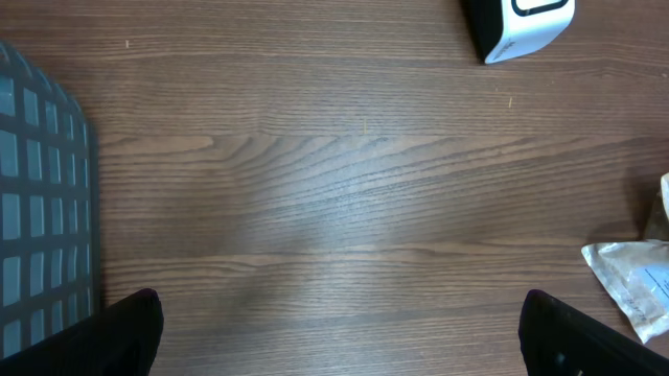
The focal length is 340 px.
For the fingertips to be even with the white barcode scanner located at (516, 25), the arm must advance 0.316 m.
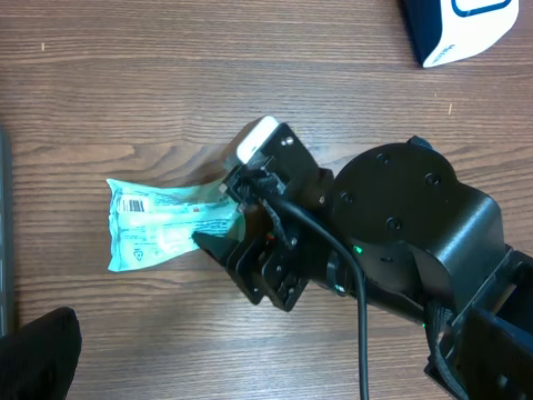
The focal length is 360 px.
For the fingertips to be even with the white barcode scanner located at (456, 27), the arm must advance 0.316 m.
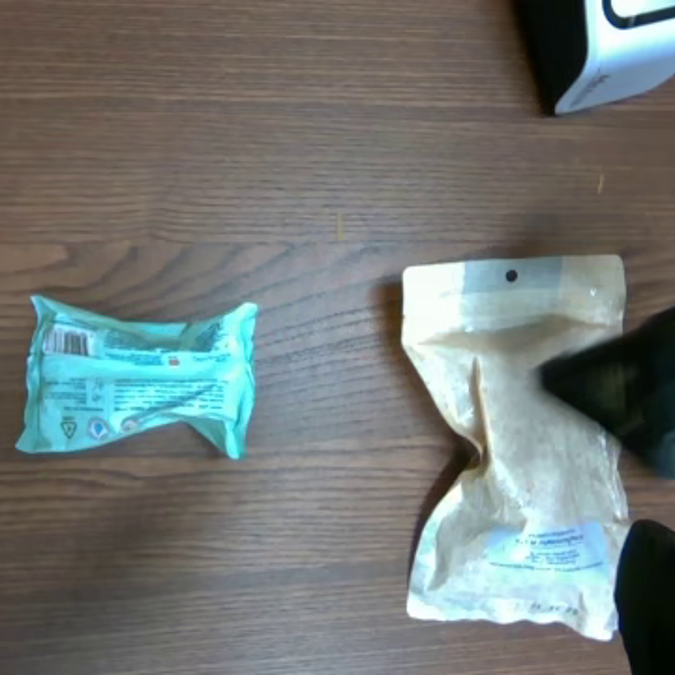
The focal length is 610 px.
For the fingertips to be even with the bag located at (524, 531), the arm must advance 0.195 m.
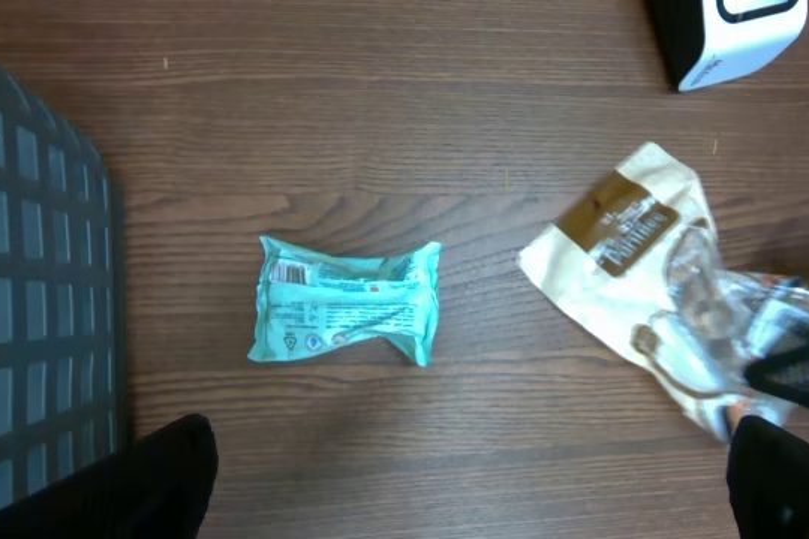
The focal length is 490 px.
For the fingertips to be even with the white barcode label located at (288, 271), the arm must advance 0.217 m.
